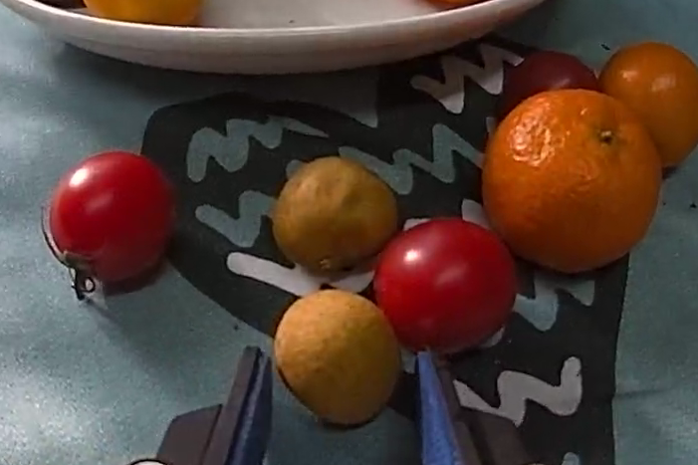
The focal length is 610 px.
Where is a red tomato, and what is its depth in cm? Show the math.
Location: (447, 279)
Edge pixels: (388, 319), (506, 248)
Span in the image = sqrt((506 - 388)^2 + (319 - 248)^2) = 138 px
Physical span: about 3.0 cm
Distance from the camera = focal length * physical span / span in the image = 610 * 3.0 / 138 = 13.3 cm
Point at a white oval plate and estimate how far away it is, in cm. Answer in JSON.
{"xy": [337, 5], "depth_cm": 20.7}
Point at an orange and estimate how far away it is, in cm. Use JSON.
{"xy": [569, 166], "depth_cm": 12.9}
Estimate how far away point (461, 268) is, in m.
0.123
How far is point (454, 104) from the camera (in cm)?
18.8
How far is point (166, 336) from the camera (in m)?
0.136
